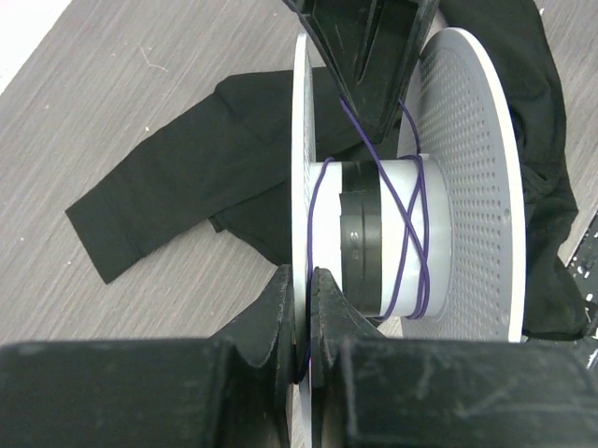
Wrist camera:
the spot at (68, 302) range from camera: 0.472 meters
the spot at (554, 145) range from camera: 0.406 meters
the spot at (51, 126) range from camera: 0.523 meters
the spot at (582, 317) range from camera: 0.343 meters
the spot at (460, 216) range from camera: 0.156 meters
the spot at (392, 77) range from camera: 0.209 meters
